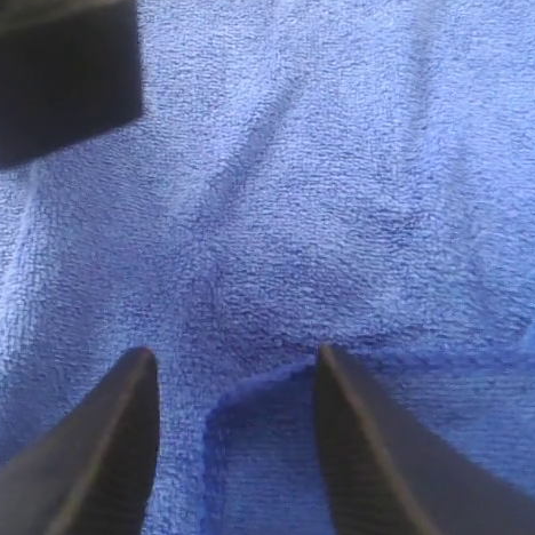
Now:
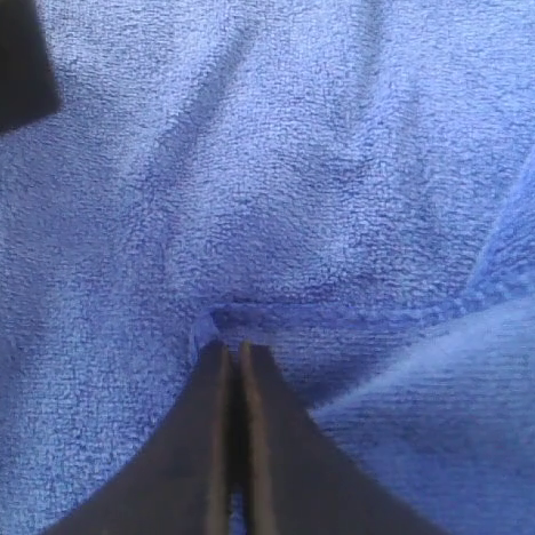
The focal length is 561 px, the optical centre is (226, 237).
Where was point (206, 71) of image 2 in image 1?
[256, 117]
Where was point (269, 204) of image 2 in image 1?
[318, 252]
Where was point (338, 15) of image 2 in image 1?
[387, 73]
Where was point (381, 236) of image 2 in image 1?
[430, 288]
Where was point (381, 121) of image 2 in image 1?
[430, 176]
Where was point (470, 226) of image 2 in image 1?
[517, 283]
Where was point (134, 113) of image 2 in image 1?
[185, 154]
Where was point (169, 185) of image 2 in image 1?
[218, 226]
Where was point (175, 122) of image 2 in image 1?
[225, 166]
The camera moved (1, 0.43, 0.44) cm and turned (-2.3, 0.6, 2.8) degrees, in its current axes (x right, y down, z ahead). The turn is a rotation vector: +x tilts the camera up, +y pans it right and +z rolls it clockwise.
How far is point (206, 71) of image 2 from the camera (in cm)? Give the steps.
Match in image 1: (256, 117)
Lens distortion: small
Without the rotation = (256, 117) rotated by (2.3, -0.6, -2.8) degrees = (244, 92)
Disparity in x = 244 - 206 = 38 px
Pixels from centre = 244 - 226 = 18 px
Depth = (focal length * move right - pixels from centre * move ahead) / disparity = (561 * 1 - 18 * 0.44) / 38 = (561 - 7.92) / 38 = 553.08 / 38 = 14.6 cm
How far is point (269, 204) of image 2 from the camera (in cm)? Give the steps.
Match in image 1: (318, 252)
Lens distortion: small
Without the rotation = (318, 252) rotated by (2.3, -0.6, -2.8) degrees = (312, 225)
Disparity in x = 312 - 269 = 43 px
Pixels from centre = 312 - 226 = 86 px
Depth = (focal length * move right - pixels from centre * move ahead) / disparity = (561 * 1 - 86 * 0.44) / 43 = (561 - 37.84) / 43 = 523.16 / 43 = 12.2 cm
